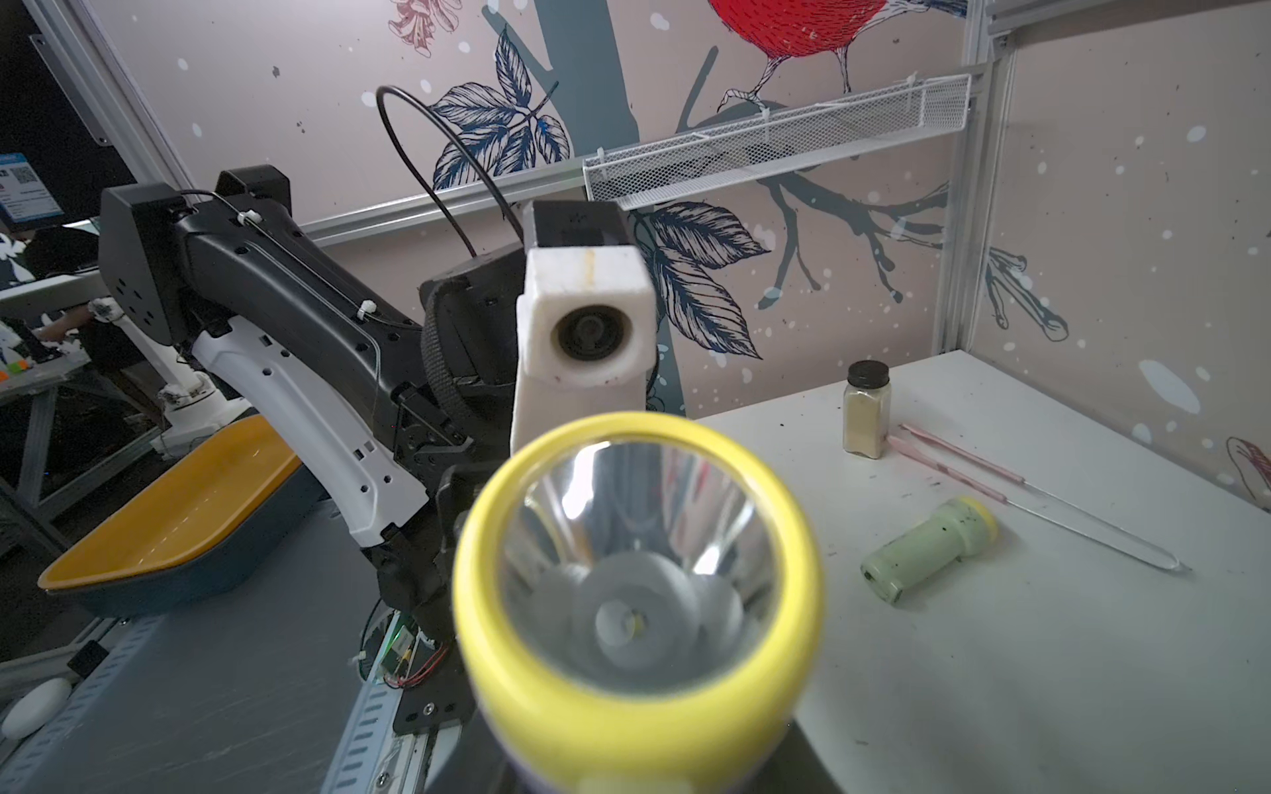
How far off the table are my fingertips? approximately 11.7 inches
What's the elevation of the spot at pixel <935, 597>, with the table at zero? approximately 0.0 inches
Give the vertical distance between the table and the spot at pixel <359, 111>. approximately 18.3 inches
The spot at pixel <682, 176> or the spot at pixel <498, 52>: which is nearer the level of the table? the spot at pixel <682, 176>
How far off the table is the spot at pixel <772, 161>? approximately 12.4 inches
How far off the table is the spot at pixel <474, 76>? approximately 18.5 inches
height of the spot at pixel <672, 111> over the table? approximately 15.3 inches
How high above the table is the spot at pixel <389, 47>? approximately 20.2 inches
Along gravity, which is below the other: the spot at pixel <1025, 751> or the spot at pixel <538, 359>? the spot at pixel <1025, 751>
